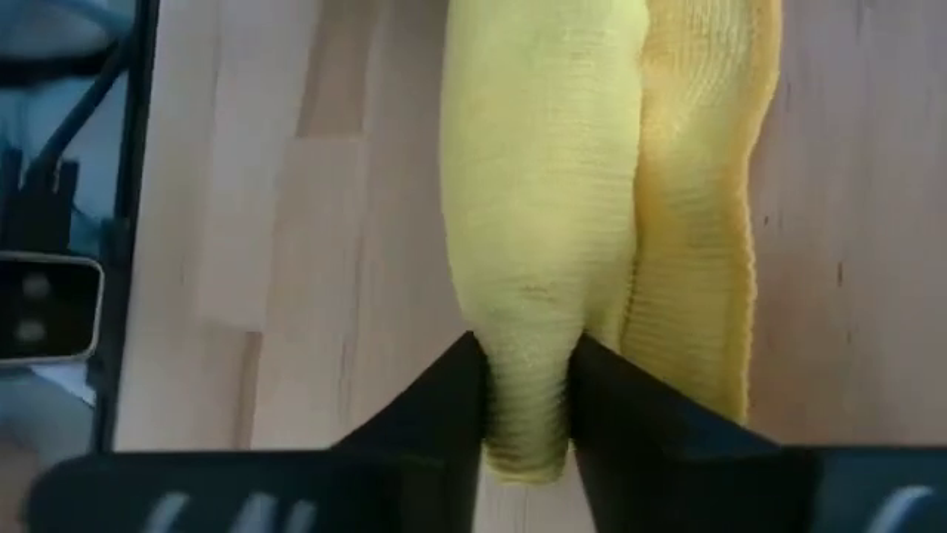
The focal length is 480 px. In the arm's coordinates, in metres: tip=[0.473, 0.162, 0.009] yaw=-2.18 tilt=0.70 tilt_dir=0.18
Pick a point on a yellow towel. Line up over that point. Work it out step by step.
Yellow towel: pixel (564, 273)
Going straight down, the gripper lands at: (521, 350)
Error right in the picture: about 0.013 m
Error up in the picture: about 0.016 m
Picture right, in the arm's axes = (cos(yaw), sin(yaw)) = (cos(-2.18), sin(-2.18)) = (-0.572, -0.820)
Picture up, in the arm's axes = (-sin(yaw), cos(yaw)) = (0.820, -0.572)
Move = error right * picture right + error up * picture up = 0.013 * (-0.572, -0.820) + 0.016 * (0.820, -0.572) = (0.006, -0.020) m
New position = tip + move = (0.473, 0.162) + (0.006, -0.020) = (0.479, 0.142) m
Distance to move = sqrt(0.006^2 + (-0.020)^2) = 0.021 m
Lined up already (within 0.02 m)? 0.021 >= 0.02, so no
